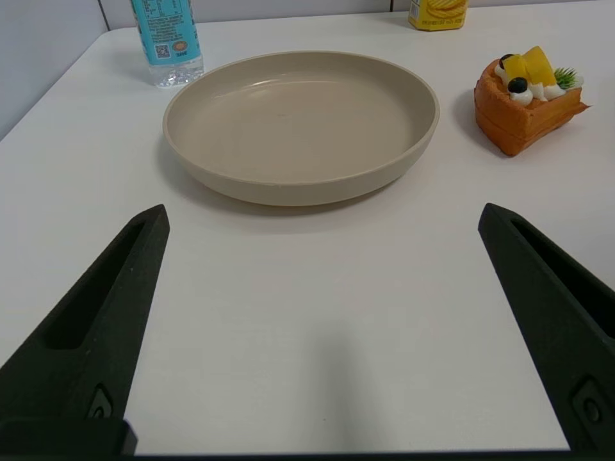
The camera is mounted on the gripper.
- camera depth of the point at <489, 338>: 20.5 centimeters.
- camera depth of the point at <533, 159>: 31.4 centimeters.
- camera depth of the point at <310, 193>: 26.0 centimeters.
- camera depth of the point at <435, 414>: 17.9 centimeters.
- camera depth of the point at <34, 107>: 42.4 centimeters.
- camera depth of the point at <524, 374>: 19.0 centimeters.
